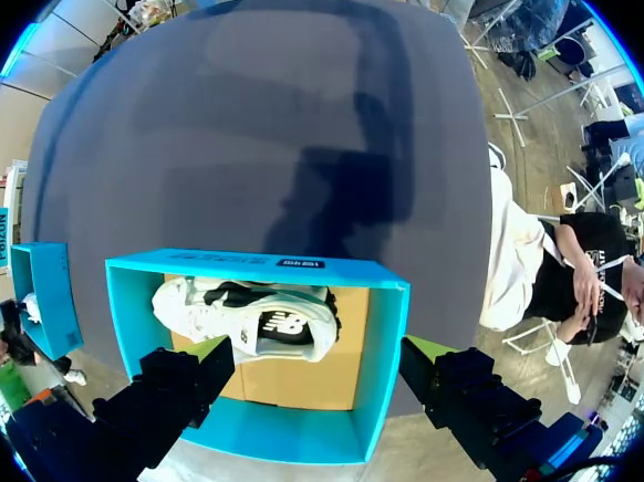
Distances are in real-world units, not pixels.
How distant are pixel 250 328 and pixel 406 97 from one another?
43.7cm

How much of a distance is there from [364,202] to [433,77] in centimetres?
30.6

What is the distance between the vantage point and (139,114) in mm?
331

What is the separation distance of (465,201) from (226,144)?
0.42 meters

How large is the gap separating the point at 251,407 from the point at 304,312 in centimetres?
26.7

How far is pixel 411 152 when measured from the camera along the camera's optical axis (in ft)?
1.14

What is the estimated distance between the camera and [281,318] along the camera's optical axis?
1.011 ft

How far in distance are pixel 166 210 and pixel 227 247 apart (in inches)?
5.49

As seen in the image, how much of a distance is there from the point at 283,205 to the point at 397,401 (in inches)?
16.70

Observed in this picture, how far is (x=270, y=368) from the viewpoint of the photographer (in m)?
0.36

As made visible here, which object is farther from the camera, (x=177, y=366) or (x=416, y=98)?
(x=416, y=98)

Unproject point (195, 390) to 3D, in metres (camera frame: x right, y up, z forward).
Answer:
(-0.044, -0.052, 0.061)

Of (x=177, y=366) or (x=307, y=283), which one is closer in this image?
(x=177, y=366)

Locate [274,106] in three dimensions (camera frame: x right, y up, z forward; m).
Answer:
(-0.077, 0.225, 0.339)

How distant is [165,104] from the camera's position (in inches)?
13.08

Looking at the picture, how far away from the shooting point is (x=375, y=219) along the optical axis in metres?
0.35

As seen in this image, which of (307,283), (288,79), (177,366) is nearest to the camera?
(177,366)

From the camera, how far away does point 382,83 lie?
1.112ft

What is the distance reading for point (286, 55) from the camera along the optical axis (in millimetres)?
332

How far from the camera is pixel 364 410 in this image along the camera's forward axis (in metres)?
0.29

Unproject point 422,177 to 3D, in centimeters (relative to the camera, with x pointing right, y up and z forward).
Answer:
(16.4, 10.5, 34.9)

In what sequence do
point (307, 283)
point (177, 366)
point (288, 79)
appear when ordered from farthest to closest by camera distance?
point (288, 79) > point (307, 283) > point (177, 366)
